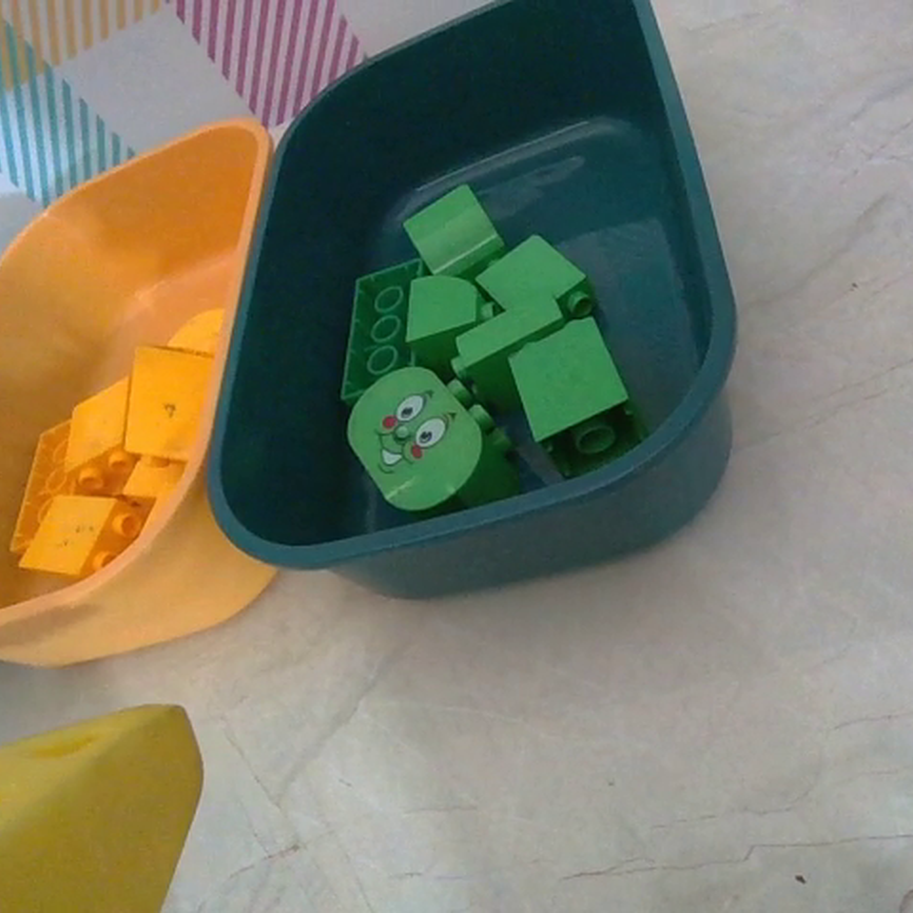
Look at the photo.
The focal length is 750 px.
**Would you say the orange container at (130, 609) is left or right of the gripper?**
Left.

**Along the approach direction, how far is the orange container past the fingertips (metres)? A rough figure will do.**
Roughly 0.13 m.

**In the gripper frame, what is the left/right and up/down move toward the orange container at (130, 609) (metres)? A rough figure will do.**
Left 0.14 m and down 0.08 m.

